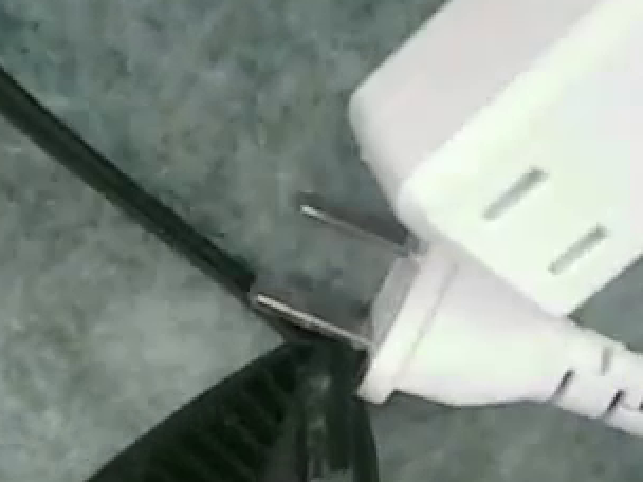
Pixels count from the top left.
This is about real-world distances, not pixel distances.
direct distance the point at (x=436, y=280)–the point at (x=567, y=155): 0.025 metres
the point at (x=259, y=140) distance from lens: 0.116 metres
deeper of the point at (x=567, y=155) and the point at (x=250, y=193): the point at (x=250, y=193)
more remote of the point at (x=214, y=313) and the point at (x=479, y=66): the point at (x=214, y=313)
